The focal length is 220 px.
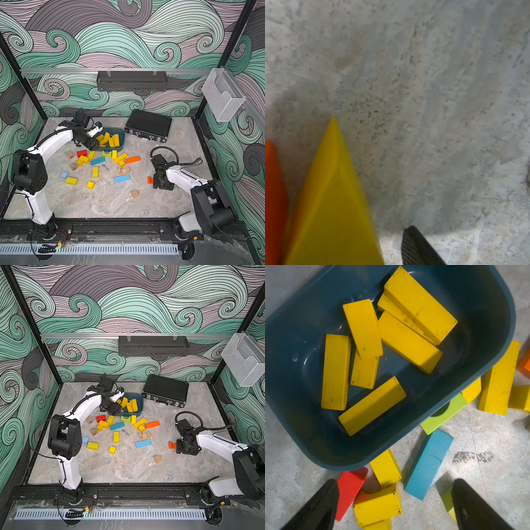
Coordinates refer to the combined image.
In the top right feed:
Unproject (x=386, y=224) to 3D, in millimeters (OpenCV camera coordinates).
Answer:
(-6, 37, 104)

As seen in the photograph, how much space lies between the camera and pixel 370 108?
0.269ft

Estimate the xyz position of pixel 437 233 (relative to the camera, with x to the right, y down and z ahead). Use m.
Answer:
(0.016, 0.042, 0.115)

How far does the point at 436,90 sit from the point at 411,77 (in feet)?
0.035

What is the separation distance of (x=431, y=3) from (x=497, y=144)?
0.195ft

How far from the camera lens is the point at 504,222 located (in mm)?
124

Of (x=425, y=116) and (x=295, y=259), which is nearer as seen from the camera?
(x=295, y=259)

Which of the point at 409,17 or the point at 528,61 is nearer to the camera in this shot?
the point at 409,17

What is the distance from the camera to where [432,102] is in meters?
0.090

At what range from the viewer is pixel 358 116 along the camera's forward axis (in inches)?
3.21

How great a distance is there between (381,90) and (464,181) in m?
0.053

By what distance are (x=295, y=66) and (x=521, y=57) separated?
3.18 inches

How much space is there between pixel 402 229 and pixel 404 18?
0.267 ft

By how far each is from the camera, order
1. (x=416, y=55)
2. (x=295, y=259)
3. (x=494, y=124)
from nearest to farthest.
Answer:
(x=295, y=259) → (x=416, y=55) → (x=494, y=124)

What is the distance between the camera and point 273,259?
0.058 m

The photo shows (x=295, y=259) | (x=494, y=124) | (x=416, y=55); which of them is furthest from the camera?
(x=494, y=124)

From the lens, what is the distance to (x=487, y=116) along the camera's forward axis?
100 millimetres

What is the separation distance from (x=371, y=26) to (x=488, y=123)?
5.8 cm

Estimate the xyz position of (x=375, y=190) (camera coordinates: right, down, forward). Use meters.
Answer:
(-0.010, 0.022, 0.096)

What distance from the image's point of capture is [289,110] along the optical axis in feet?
0.235

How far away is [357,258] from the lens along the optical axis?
0.206ft

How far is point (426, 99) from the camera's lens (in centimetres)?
8.8

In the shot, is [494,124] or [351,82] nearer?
[351,82]
